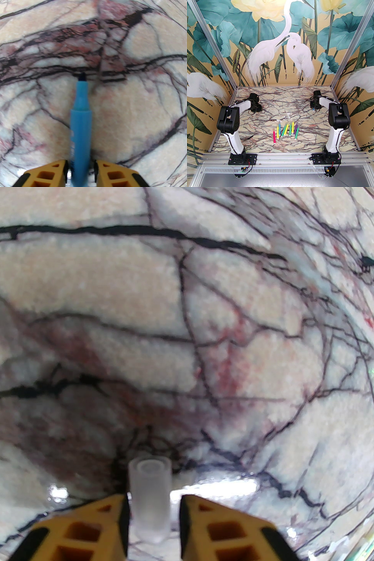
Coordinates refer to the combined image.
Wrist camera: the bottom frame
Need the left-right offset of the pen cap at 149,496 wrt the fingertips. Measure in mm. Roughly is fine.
right by 3 millimeters
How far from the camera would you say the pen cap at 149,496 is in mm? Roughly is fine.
approx. 88 millimeters
